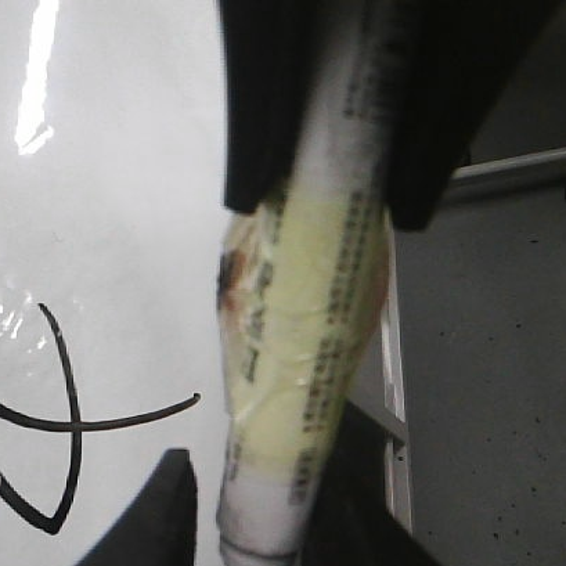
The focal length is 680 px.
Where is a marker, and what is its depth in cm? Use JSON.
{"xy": [303, 263], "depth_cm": 9.0}
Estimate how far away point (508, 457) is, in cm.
102.2
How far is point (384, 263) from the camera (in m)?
0.096
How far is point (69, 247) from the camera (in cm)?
24.7
